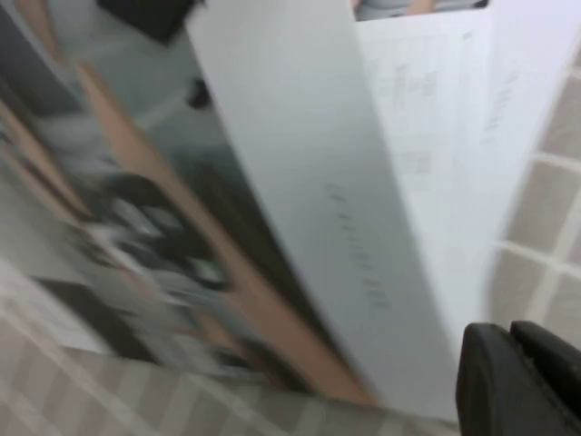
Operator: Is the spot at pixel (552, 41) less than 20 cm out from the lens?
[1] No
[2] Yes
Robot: 1
